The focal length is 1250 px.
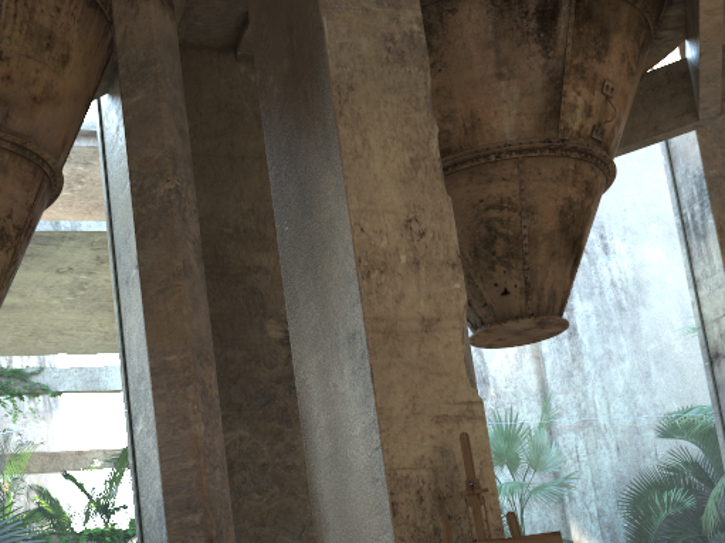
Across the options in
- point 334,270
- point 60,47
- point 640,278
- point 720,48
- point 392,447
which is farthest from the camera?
point 640,278

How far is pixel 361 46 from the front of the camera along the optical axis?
721 centimetres

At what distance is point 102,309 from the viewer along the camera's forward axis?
51.1 meters

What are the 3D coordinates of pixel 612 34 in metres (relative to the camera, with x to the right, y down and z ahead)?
(1.93, -1.82, 10.41)

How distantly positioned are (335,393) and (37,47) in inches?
139

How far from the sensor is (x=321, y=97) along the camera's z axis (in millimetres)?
7170

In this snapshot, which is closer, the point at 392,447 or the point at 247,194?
the point at 392,447

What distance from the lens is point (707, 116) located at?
12160 mm

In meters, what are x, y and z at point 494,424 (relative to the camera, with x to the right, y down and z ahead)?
(5.69, 6.65, 54.39)

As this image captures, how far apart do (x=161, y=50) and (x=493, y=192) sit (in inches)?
120

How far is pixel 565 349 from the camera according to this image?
57087 mm

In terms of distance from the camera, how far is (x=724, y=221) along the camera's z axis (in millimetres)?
14768

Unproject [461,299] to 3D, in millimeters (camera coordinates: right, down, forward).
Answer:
(531, 162, 6876)

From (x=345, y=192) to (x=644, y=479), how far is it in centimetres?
4966

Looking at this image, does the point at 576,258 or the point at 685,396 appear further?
the point at 685,396

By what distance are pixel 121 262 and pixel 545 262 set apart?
3593 mm

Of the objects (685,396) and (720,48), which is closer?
(720,48)

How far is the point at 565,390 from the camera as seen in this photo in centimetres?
5623

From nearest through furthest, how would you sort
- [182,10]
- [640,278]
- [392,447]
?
1. [392,447]
2. [182,10]
3. [640,278]

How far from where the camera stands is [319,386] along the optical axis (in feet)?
23.5

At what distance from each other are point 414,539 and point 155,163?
10.5 ft

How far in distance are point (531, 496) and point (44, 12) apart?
4386cm

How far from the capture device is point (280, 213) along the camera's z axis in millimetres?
7780
